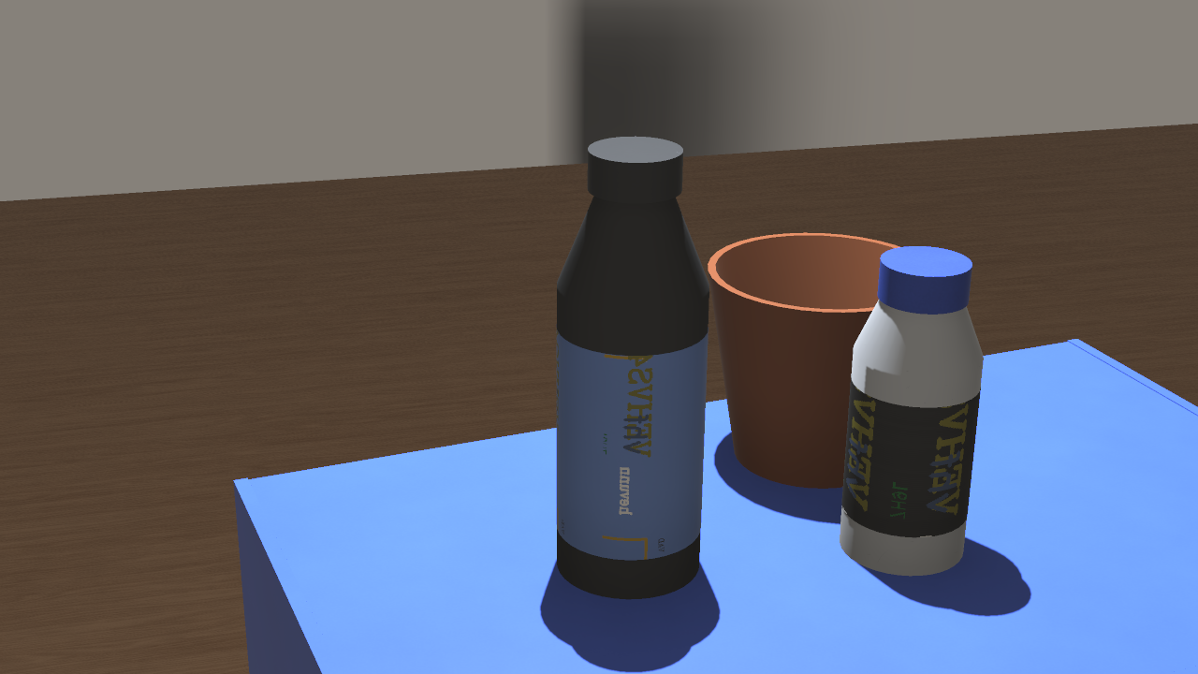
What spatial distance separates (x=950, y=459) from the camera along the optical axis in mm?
560

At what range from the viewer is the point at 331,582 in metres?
0.57

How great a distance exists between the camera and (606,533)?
0.55 metres

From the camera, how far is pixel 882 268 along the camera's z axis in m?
0.55

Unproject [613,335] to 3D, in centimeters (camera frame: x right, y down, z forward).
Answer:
(0.5, 0.0, 52.3)

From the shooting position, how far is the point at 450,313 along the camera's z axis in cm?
436.3

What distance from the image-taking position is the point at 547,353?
412.1 cm

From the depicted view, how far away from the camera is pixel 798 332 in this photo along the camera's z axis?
0.60m

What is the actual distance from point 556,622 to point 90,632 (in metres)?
2.59

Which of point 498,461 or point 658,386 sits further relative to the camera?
point 498,461

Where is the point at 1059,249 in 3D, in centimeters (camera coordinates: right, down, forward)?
(133.6, -25.4, 487.2)

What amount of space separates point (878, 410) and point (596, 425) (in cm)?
9.6

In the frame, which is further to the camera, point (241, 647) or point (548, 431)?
point (241, 647)

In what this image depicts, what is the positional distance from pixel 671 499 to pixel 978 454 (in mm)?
170

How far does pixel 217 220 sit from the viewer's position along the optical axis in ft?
16.55

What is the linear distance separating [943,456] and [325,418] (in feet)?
10.78

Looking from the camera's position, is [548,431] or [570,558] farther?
[548,431]
